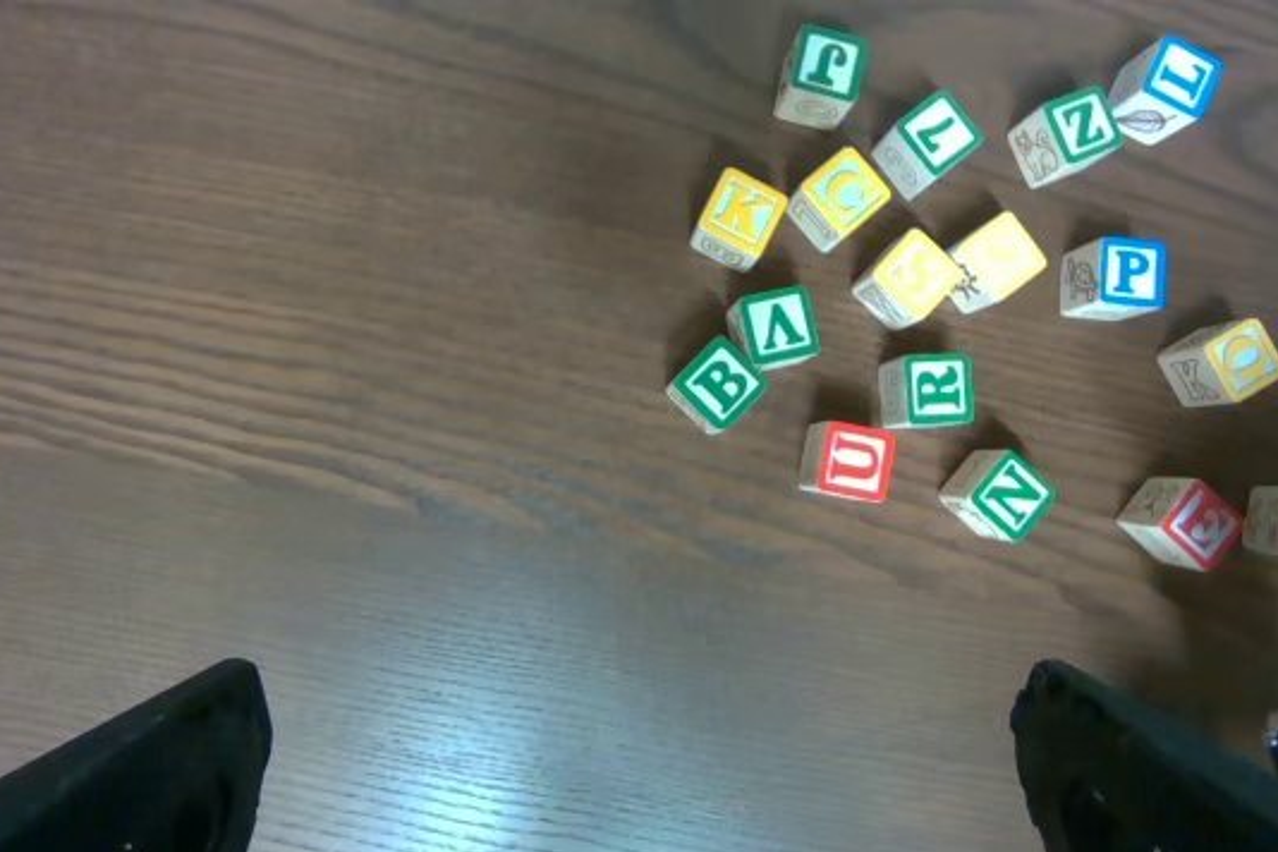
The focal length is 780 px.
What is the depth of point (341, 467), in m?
0.345
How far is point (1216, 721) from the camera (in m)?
0.364
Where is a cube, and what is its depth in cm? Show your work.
Location: (1169, 80)
Endpoints: (1141, 53), (1190, 123)
Size in pixels = √((1190 − 1141)² + (123 − 53)²) = 85 px
Real size ≈ 3.9 cm
Depth = focal length × real size / size in pixels = 780 × 3.9 / 85 = 35.8 cm
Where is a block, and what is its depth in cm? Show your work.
Location: (1181, 518)
Endpoints: (1153, 556), (1210, 492)
Size in pixels = √((1210 − 1153)² + (556 − 492)²) = 86 px
Real size ≈ 3.8 cm
Depth = focal length × real size / size in pixels = 780 × 3.8 / 86 = 34.5 cm
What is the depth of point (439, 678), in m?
0.343
